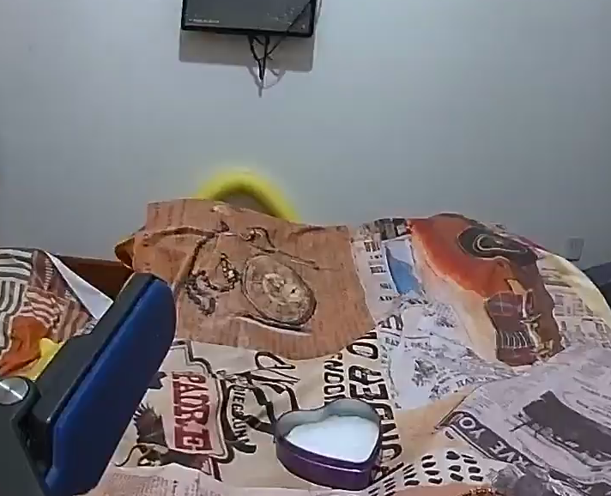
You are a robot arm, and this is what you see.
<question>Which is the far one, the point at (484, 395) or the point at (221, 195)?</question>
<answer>The point at (221, 195)</answer>
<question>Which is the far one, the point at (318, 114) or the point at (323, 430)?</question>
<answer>The point at (318, 114)</answer>
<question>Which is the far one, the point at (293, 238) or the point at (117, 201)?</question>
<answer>The point at (117, 201)</answer>
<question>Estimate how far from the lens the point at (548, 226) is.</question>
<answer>1.78 m</answer>
